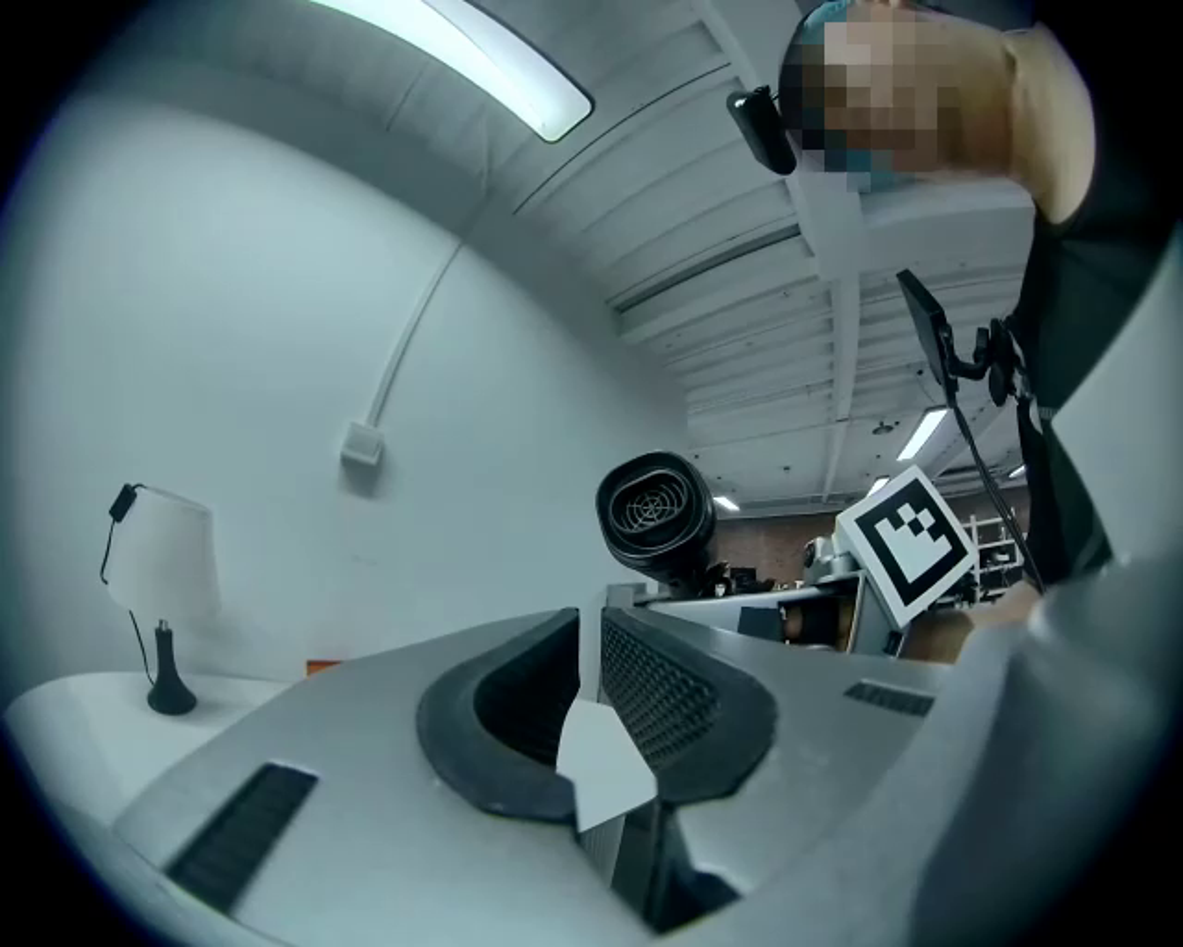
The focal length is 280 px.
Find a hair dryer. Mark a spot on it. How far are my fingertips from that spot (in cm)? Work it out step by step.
Where the fingertips would meet: pixel (612, 598), depth ~ 11.0 cm
Hair dryer: pixel (651, 511), depth ~ 16.3 cm
Forward = object depth - fingertip depth = 16.3 - 11.0 = 5.3 cm
Right of the fingertips ~ 2.7 cm
Down from the fingertips ~ -2.9 cm
Total distance = sqrt(forward**2 + right**2 + down**2) = sqrt(5.3**2 + 2.7**2 + (-2.9)**2) = 6.6 cm
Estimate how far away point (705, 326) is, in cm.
164.8
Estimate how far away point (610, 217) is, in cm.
104.1
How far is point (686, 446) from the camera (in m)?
2.18
